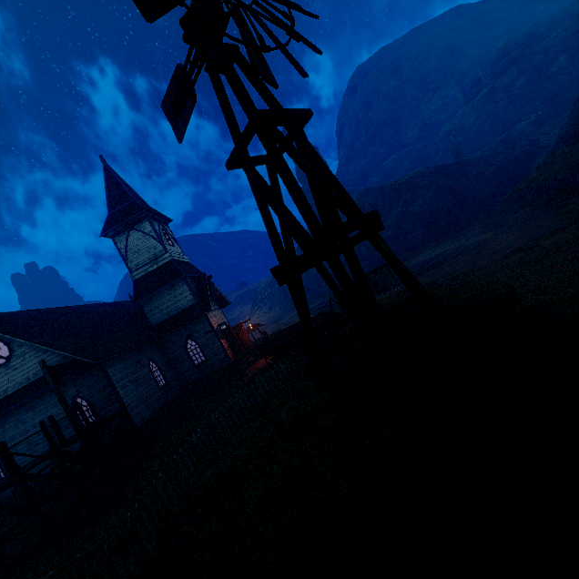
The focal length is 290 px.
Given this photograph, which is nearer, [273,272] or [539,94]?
[273,272]

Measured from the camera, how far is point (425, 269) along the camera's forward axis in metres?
21.8

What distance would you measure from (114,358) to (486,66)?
108 m

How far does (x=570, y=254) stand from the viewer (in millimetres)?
9767

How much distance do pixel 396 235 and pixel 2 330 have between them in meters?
39.8

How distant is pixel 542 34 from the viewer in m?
54.8

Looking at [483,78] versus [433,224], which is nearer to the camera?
[433,224]

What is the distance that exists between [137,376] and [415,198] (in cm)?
3837

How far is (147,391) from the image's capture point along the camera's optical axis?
56.3ft

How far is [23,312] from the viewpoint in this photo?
58.4ft

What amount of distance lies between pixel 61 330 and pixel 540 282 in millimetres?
22363

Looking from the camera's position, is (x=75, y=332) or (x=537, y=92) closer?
(x=75, y=332)

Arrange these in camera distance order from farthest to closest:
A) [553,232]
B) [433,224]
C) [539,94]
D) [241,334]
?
[539,94] → [433,224] → [241,334] → [553,232]

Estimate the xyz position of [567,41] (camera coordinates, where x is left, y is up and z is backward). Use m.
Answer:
(-44.10, 39.32, -46.46)

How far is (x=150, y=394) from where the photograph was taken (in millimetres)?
17360

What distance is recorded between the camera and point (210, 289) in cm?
2259

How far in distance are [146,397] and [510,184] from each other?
43.2 m

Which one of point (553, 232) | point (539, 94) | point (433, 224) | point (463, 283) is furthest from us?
point (539, 94)

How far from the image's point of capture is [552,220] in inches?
610

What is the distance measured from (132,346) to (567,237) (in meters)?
21.8

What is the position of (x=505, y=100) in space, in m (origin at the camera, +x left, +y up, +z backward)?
(-39.44, 34.43, -53.36)

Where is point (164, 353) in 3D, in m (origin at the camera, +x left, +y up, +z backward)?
(8.99, -4.62, -20.88)

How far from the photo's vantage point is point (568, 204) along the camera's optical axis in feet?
55.4
